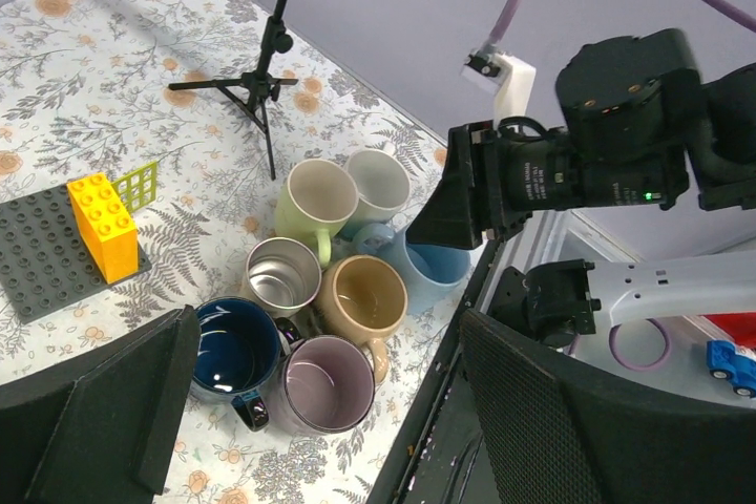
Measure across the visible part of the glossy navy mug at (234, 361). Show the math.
Actual size ≈ 9.1 cm
Opposite edges: (219, 401), (256, 305)
Size in pixels = √((256 - 219)² + (401 - 305)²) = 103 px
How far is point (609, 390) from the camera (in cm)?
7.8
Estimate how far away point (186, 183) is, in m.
0.549
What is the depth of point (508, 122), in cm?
35.1
